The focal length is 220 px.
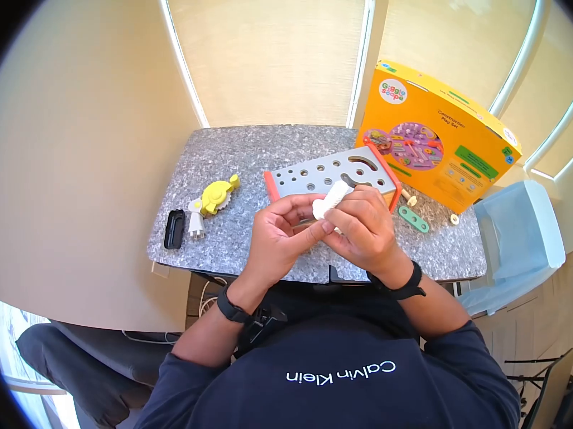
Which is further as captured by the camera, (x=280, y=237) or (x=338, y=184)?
(x=280, y=237)

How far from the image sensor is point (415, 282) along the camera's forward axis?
27.7 centimetres

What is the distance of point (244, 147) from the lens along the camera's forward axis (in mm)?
654

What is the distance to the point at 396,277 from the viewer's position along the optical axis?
27.1 cm

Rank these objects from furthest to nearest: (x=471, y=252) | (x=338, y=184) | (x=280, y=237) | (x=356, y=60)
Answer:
(x=356, y=60) → (x=471, y=252) → (x=280, y=237) → (x=338, y=184)

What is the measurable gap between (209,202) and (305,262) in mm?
274

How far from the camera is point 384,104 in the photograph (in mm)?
419

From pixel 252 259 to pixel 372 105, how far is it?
43.1cm

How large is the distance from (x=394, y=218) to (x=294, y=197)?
372mm

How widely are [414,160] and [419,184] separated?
3.81 inches

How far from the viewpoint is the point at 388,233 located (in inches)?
8.81

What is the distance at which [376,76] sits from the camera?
0.368 metres

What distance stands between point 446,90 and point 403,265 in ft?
1.247

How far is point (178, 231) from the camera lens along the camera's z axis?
522 millimetres

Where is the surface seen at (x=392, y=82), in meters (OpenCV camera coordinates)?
(0.216, -0.278, 0.359)

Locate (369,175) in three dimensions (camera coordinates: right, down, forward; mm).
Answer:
(161, -76, 401)

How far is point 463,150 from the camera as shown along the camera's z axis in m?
0.367

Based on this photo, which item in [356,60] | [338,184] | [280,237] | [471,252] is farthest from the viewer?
[356,60]

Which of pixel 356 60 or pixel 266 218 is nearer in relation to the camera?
pixel 266 218

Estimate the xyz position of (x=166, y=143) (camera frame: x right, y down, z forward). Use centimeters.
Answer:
(-55.6, -32.5, 86.2)

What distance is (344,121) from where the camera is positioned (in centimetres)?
106.9

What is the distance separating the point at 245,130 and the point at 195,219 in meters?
0.351
